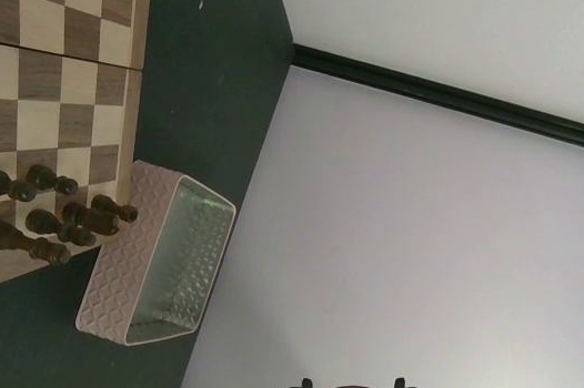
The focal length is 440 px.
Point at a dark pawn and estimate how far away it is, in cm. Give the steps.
Pixel: (41, 175)
Endpoints: (28, 170), (74, 193)
Apparent size = sqrt((74 - 28)^2 + (193 - 170)^2) = 51 px
Real size: about 3.0 cm
Distance from the camera = focal length * real size / apparent size = 440 * 3.0 / 51 = 25.9 cm
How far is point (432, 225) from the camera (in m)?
0.774
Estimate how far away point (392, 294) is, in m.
0.763
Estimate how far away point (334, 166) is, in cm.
79.0
